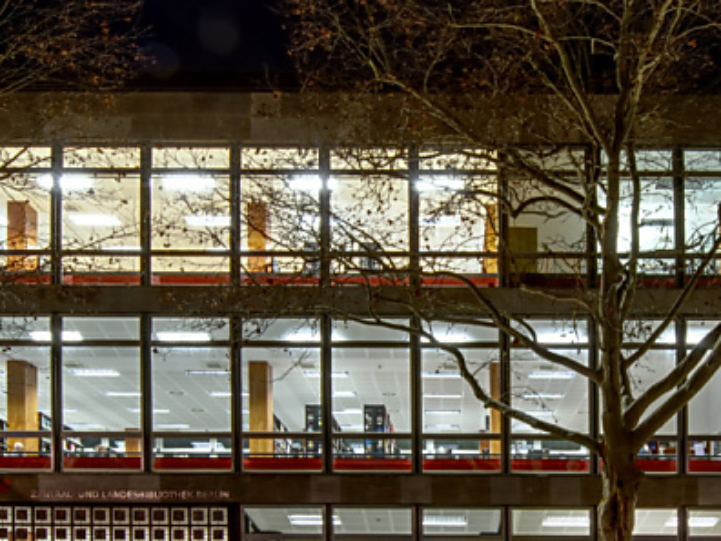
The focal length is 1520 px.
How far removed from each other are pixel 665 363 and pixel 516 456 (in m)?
3.24

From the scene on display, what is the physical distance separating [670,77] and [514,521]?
26.5 feet

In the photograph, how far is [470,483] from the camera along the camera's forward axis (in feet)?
86.1

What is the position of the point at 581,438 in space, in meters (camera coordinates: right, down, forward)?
(3.05, 2.31, 20.79)

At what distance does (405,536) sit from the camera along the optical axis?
86.4 ft

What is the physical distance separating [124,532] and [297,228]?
6.80 metres

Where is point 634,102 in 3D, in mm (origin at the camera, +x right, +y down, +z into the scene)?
(3618, -2215, 19961)

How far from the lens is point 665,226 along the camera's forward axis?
26.8 metres

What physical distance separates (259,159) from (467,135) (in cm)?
668

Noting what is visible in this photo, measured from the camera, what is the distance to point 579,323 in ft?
88.2

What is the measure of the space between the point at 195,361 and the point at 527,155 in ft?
22.3

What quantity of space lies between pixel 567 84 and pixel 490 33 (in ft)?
4.44

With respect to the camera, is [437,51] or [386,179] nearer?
[437,51]

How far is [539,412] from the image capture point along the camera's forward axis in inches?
1075

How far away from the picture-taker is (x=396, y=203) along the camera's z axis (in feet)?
90.7

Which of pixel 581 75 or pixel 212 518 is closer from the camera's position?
pixel 581 75

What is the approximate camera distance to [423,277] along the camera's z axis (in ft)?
85.6

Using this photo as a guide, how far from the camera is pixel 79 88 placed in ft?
87.7

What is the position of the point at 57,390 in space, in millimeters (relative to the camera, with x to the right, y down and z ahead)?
(-5230, 2092, 26969)

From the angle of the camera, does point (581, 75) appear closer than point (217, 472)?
Yes

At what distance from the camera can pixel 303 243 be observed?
23.5 meters
